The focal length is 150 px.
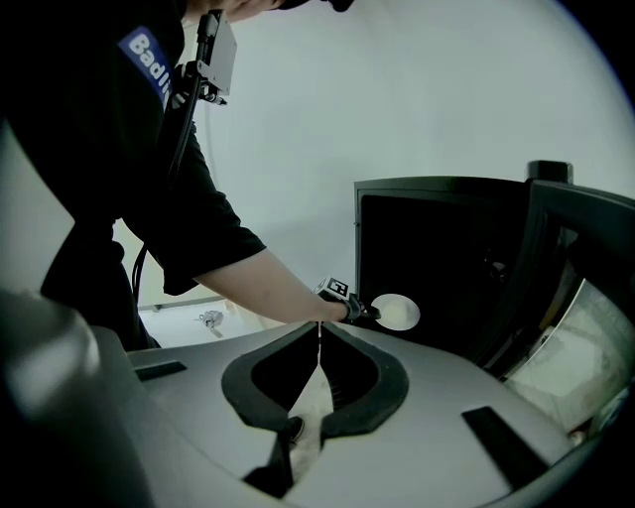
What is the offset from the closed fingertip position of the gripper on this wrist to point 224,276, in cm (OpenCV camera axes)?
(-11.6, -2.1, 6.7)

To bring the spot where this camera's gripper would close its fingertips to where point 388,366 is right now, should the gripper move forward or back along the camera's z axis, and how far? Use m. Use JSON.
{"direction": "back", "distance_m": 0.053}

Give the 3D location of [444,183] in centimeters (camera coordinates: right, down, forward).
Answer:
(15.4, -8.4, 14.3)

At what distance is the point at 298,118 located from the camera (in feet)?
1.73

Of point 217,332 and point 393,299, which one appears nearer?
point 393,299

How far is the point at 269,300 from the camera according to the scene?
0.21m

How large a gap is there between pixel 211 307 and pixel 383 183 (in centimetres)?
97.1

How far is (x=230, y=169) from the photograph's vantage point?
1.810ft

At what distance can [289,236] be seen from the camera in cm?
71.3

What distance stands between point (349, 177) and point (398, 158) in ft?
0.99

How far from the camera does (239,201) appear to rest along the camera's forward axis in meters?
0.61

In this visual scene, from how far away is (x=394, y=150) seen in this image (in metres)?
0.64

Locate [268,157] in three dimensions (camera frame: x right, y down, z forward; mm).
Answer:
(-222, -410, 568)

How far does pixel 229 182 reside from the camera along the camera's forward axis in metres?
0.57

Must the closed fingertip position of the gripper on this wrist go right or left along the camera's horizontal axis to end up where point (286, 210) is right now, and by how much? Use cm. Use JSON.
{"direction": "left", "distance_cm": 14.6}

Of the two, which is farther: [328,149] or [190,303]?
[190,303]

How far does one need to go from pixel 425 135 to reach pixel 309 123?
55.3 centimetres

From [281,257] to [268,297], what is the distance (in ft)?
1.80

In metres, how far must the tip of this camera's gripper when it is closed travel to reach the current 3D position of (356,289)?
0.39

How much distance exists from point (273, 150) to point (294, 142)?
9.7cm

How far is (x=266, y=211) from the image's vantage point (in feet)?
2.14

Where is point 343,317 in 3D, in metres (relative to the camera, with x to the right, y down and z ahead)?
(0.054, 0.147, 0.315)

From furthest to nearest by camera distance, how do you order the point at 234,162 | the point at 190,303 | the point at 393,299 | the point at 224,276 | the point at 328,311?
the point at 190,303 > the point at 234,162 > the point at 393,299 > the point at 328,311 > the point at 224,276

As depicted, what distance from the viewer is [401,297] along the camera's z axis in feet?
1.49

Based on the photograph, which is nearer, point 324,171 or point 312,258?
point 324,171

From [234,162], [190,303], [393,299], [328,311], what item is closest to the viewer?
[328,311]

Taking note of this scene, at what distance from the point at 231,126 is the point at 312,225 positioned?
59.3cm
